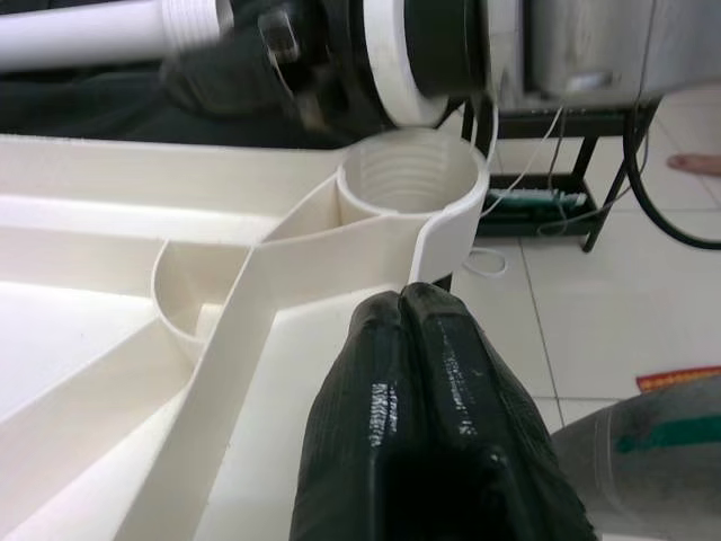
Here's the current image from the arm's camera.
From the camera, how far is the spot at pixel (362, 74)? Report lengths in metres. Around 0.141 m.
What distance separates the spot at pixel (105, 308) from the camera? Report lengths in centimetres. That's 15.7 cm.
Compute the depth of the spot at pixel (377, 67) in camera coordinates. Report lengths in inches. Maybe 5.4 in.
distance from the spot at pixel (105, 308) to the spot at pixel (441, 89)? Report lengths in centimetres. Estimated: 13.4 cm.
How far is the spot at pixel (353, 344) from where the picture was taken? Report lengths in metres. It's roughly 0.072 m from the lens.
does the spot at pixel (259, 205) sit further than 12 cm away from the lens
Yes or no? Yes
